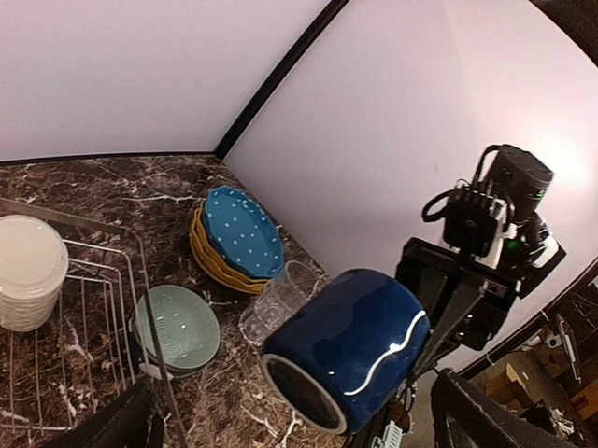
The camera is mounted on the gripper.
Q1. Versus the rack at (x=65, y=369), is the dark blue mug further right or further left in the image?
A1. right

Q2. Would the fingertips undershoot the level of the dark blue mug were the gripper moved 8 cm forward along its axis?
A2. no

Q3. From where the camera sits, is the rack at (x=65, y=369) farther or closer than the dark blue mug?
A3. farther

